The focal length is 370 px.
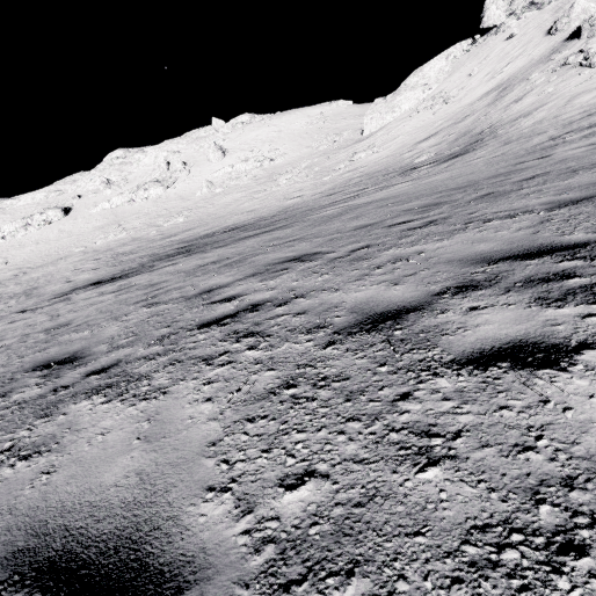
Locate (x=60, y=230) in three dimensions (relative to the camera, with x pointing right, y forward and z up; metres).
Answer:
(-32.38, 48.76, 9.39)

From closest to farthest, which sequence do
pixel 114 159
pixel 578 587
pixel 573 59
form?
pixel 578 587
pixel 573 59
pixel 114 159

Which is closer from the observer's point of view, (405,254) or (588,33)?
(405,254)

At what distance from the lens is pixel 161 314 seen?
5.92 meters

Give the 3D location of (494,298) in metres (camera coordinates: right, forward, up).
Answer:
(1.54, 2.99, 0.01)

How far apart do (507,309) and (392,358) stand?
97 centimetres

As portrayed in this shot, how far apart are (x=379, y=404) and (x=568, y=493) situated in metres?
0.90

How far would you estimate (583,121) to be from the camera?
15798 millimetres

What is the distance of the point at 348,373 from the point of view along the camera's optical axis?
8.32ft

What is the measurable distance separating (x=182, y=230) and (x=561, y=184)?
33.2 m

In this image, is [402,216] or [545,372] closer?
[545,372]

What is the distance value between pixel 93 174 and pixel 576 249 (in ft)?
243

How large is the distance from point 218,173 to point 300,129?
15.2 meters

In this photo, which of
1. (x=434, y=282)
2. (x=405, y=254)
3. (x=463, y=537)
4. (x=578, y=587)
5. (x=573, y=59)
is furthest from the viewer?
(x=573, y=59)

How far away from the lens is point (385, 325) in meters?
3.08

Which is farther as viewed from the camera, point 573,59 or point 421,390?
point 573,59

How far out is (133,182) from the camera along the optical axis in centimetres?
5741

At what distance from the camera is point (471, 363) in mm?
2269

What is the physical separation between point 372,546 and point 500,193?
831 cm

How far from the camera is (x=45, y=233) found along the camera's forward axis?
160ft

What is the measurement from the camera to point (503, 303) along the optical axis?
9.43 feet

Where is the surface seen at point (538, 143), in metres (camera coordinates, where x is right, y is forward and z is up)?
(10.40, 15.99, 6.77)

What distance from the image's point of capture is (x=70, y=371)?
440 centimetres
